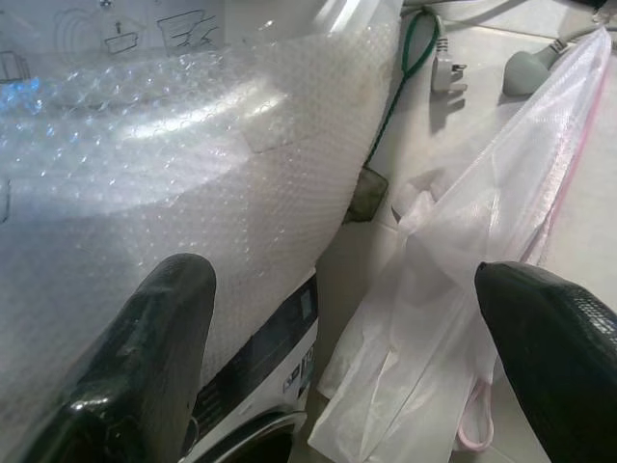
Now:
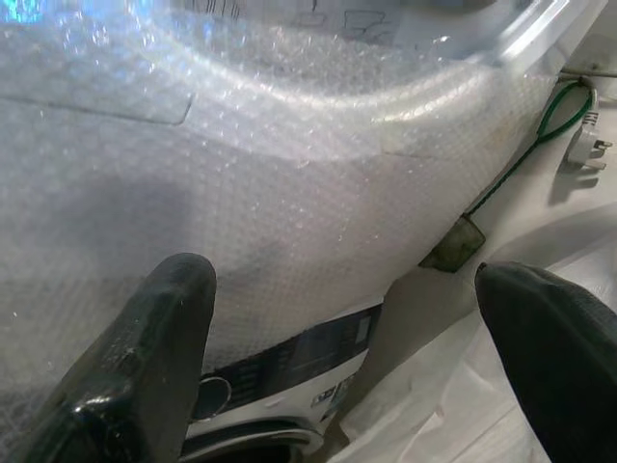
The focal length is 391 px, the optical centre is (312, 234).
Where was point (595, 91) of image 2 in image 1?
[438, 17]
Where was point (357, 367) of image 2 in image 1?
[314, 337]
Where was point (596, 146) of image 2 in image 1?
[454, 69]
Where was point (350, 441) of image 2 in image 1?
[329, 399]
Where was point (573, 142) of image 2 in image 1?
[433, 72]
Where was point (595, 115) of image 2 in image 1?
[445, 41]
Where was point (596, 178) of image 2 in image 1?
[463, 99]
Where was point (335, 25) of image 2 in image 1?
[151, 41]
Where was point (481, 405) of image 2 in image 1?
[429, 332]
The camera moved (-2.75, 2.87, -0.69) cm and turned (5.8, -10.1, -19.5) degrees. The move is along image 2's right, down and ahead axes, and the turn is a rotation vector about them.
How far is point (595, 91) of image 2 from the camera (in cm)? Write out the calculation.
Match in image 1: (438, 17)
Lens distortion: small
Corrected for the turn = (438, 17) rotated by (-5.8, 10.1, 19.5) degrees = (574, 116)
Disparity in y = 116 - 91 = 25 px
Pixels from centre = 116 - 234 = -118 px
Depth = (focal length * move down - pixels from centre * move ahead) / disparity = (391 * 2.87 - (-118) * (-0.69)) / 25 = (1122.17 - 81.42) / 25 = 1040.75 / 25 = 41.6 cm
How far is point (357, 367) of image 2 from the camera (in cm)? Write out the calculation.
Match in image 1: (314, 337)
Lens distortion: small
Corrected for the turn = (314, 337) rotated by (-5.8, 10.1, 19.5) degrees = (340, 387)
Disparity in y = 387 - 367 = 20 px
Pixels from centre = 387 - 234 = 153 px
Depth = (focal length * move down - pixels from centre * move ahead) / disparity = (391 * 2.87 - 153 * (-0.69)) / 20 = (1122.17 - (-105.57)) / 20 = 1227.74 / 20 = 61.4 cm
